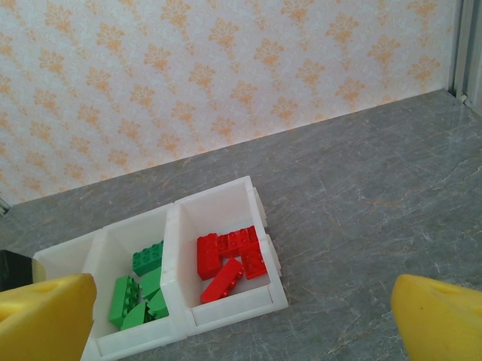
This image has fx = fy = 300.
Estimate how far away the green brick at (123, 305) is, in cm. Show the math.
Actual span ≈ 6.7 cm
Opposite edges: (119, 327), (129, 276)
Apparent span = sqrt((129 - 119)^2 + (327 - 276)^2) = 52 px
Distance from the camera = focal length * actual span / apparent span = 300 * 6.7 / 52 = 38.7 cm
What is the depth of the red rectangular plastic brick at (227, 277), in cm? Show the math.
Actual span ≈ 6.0 cm
Opposite edges: (208, 302), (239, 263)
Apparent span = sqrt((239 - 208)^2 + (302 - 263)^2) = 50 px
Distance from the camera = focal length * actual span / apparent span = 300 * 6.0 / 50 = 36.0 cm
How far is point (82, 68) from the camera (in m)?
0.607
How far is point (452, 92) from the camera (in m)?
0.586
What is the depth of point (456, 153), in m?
0.439
